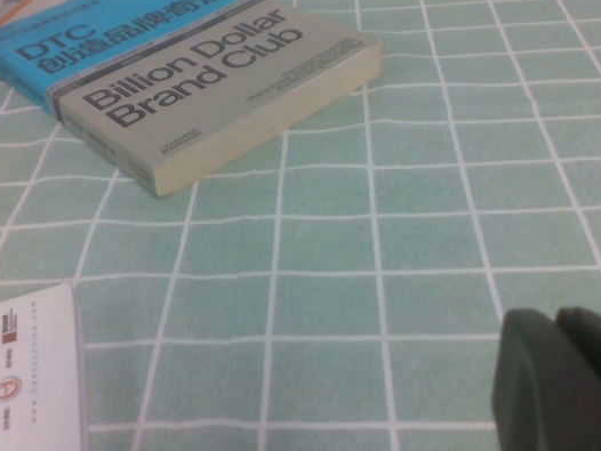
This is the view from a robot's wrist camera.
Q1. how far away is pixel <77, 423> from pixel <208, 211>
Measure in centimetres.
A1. 13.8 centimetres

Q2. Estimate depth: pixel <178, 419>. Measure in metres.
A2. 0.263 metres

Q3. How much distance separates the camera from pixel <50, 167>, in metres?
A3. 0.400 metres

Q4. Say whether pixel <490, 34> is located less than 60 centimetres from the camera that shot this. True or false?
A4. true

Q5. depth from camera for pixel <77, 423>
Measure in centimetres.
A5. 25.0 centimetres

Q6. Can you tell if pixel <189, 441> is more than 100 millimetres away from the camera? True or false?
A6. true

